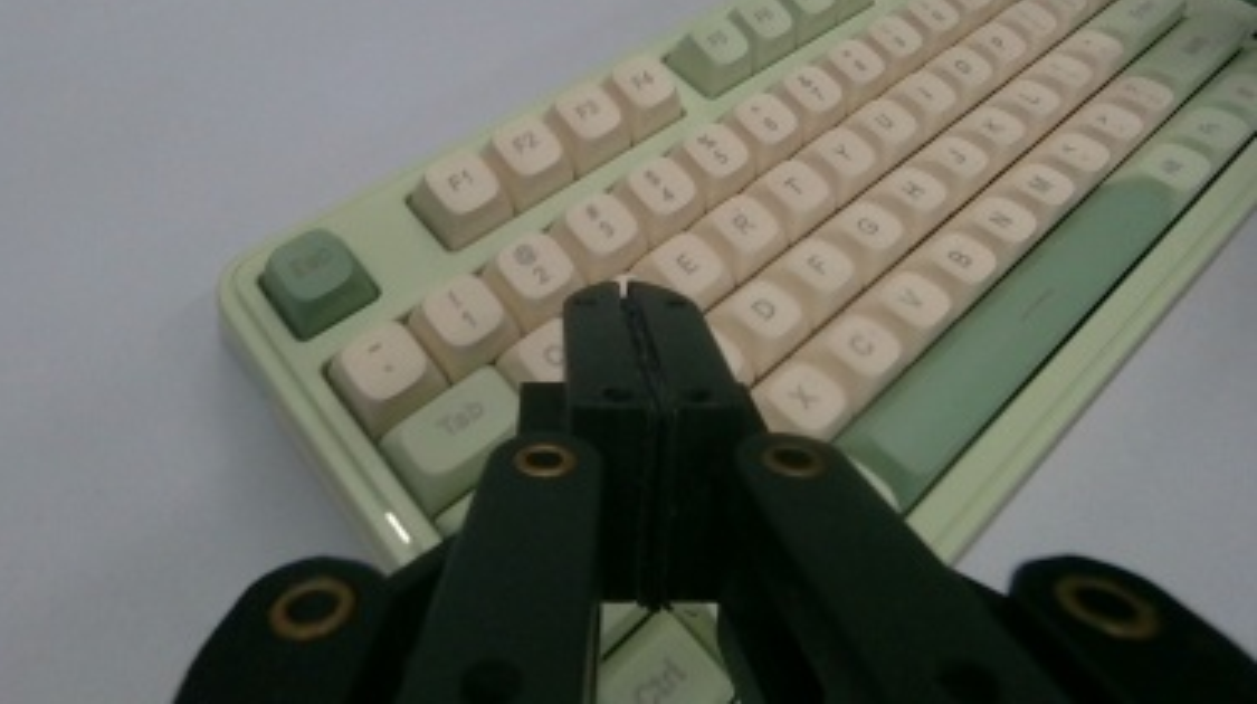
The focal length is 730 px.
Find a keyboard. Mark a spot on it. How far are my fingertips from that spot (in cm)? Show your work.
Where the fingertips would meet: pixel (608, 350), depth ≈ 11.4 cm
Keyboard: pixel (920, 159), depth ≈ 18.6 cm
Forward = object depth - fingertip depth = 18.6 - 11.4 = 7.2 cm
Right of the fingertips ≈ 8.6 cm
Down from the fingertips ≈ -4.4 cm
Total distance = √(forward² + right² + down²) = √(7.2² + 8.6² + (-4.4)²) = 12.0 cm
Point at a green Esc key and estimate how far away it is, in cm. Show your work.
Location: (316, 283)
Edge pixels: (289, 243), (340, 319)
Size in pixels = √((340 - 289)² + (319 - 243)²) = 92 px
True size ≈ 1.9 cm
Distance from the camera = focal length × true size / size in pixels = 730 × 1.9 / 92 = 15.1 cm
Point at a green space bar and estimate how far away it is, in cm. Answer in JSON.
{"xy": [923, 420], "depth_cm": 14.4}
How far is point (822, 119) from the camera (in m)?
0.19
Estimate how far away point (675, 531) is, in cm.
7.3
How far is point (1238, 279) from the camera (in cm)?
20.3
